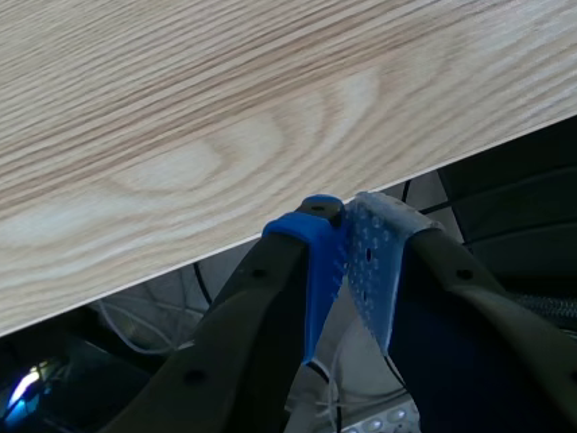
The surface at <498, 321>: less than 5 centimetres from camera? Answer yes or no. no
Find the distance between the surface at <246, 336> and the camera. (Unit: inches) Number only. 3.0
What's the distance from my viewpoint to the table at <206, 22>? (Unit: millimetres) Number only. 159
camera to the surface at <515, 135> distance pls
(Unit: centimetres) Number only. 14.6
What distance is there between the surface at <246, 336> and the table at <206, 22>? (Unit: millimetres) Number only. 115
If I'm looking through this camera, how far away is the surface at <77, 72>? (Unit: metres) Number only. 0.168
